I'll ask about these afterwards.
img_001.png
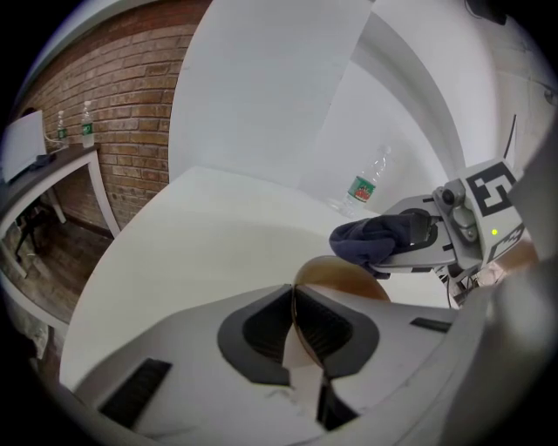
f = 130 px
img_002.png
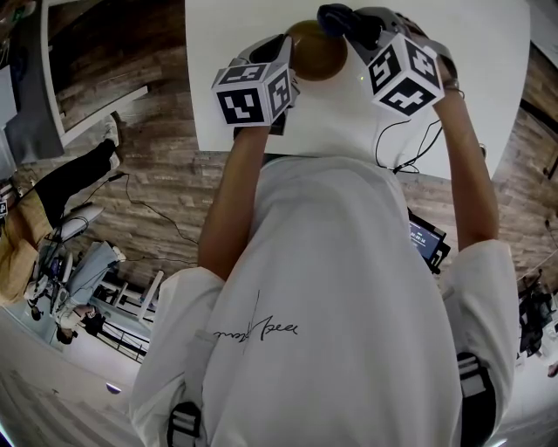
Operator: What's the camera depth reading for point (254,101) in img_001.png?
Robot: ~244 mm
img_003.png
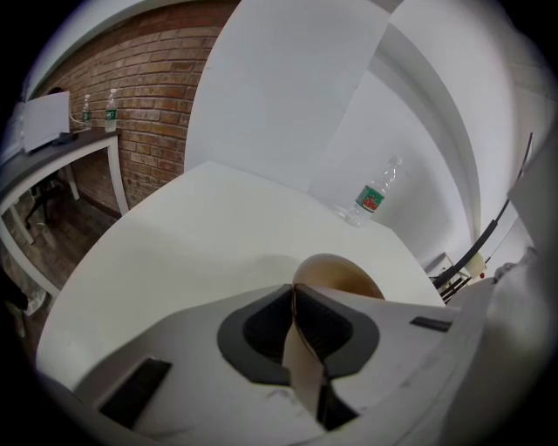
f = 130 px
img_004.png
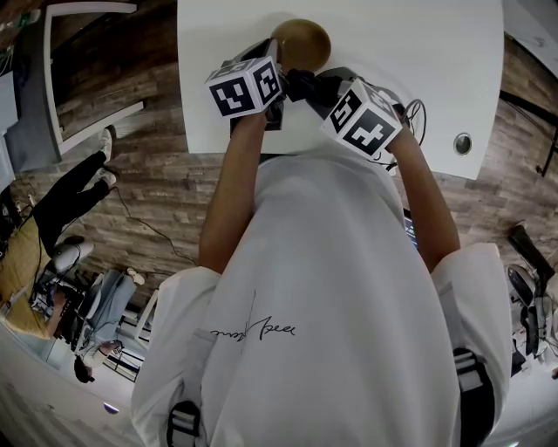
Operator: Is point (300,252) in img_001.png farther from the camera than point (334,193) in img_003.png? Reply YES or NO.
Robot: NO
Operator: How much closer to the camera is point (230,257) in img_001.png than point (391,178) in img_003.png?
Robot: 126 mm
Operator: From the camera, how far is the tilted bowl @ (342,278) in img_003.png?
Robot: ~145 mm
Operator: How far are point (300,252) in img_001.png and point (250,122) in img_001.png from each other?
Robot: ~322 mm
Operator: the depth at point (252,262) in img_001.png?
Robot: ~158 mm
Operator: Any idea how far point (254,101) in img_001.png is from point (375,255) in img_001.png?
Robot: ~381 mm
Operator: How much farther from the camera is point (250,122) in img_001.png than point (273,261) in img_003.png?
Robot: 111 mm
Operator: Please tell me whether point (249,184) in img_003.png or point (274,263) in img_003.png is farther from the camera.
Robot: point (249,184) in img_003.png
